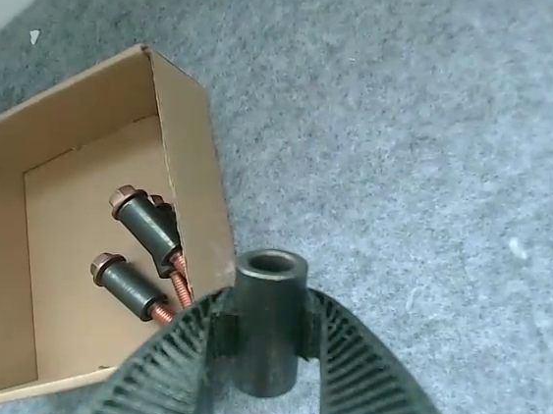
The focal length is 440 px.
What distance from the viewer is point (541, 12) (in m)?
0.192

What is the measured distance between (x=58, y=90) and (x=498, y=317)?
0.237 meters

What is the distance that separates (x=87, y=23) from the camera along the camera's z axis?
316mm

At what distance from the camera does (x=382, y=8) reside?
8.84 inches

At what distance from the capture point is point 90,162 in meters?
0.289

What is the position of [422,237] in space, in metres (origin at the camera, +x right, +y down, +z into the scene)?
(0.066, 0.014, 0.197)

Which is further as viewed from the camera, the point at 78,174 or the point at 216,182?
the point at 78,174

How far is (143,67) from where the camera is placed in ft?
0.747

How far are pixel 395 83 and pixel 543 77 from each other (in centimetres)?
6.3

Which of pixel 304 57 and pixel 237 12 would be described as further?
pixel 237 12

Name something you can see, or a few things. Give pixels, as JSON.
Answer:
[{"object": "dark sleeve", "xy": [270, 275]}]

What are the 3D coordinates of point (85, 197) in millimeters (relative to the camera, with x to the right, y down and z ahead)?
(-120, -6, 285)

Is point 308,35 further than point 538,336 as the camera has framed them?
Yes

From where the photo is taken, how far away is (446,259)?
0.191 metres

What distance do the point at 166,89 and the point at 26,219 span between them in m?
0.156

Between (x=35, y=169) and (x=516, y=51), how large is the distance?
295 millimetres

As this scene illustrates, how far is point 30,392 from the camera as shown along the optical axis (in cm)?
21.0

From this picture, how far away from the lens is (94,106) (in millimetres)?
254
